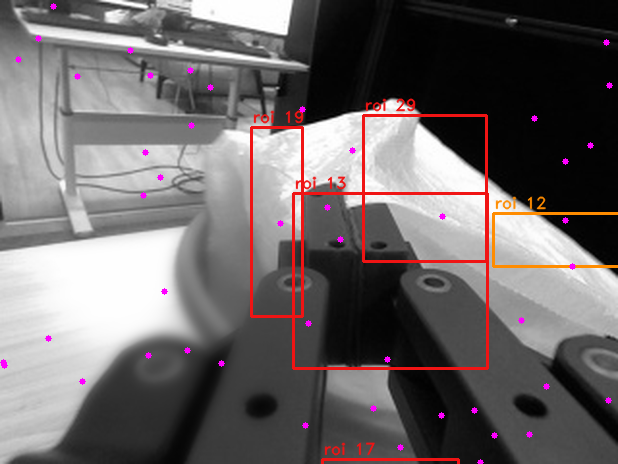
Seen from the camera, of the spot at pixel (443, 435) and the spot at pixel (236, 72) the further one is the spot at pixel (236, 72).
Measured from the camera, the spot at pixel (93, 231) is 1.61 m away.
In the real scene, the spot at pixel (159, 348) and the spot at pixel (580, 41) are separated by 1.25 m, point to point.
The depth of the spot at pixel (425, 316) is 0.07 m.
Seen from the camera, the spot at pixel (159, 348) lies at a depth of 0.06 m.
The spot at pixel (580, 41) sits 0.99 m from the camera.
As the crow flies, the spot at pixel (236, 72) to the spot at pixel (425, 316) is 2.05 m.
